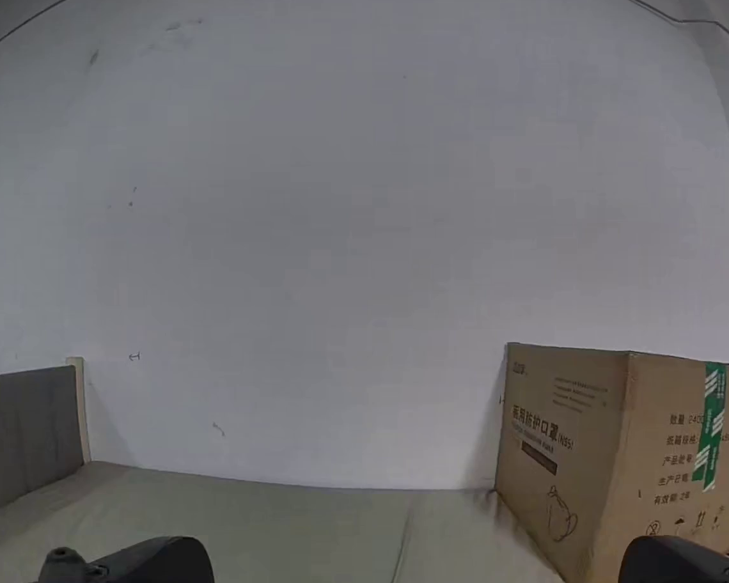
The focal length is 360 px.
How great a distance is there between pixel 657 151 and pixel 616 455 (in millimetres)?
1428

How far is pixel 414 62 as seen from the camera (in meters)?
1.23

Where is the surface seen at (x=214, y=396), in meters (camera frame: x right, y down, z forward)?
(-0.492, 0.316, 1.083)

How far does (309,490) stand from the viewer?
38.91 inches

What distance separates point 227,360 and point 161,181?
699 mm

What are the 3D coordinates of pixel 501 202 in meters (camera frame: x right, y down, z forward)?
(0.445, -0.313, 1.156)

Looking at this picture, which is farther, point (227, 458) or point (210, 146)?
point (210, 146)

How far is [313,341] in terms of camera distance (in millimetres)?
1104

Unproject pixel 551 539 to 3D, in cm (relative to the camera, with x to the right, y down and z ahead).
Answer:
(41.5, 54.4, 60.0)

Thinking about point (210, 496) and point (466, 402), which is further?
point (466, 402)

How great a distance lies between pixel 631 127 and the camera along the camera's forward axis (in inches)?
46.98

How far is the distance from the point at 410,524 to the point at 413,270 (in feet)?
2.44

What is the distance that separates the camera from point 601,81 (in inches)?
47.98

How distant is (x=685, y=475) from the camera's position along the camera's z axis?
0.46 m

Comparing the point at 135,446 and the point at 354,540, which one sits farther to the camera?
the point at 135,446

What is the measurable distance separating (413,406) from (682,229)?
53.58 inches

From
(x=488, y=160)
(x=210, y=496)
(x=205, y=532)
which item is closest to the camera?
(x=205, y=532)

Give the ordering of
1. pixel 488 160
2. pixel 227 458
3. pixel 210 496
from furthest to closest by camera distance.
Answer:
pixel 488 160 → pixel 227 458 → pixel 210 496

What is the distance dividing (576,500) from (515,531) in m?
0.26

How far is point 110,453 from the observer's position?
3.447 ft

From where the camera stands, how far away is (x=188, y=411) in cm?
107.6

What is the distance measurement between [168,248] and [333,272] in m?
0.58

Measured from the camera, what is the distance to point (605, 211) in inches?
45.24
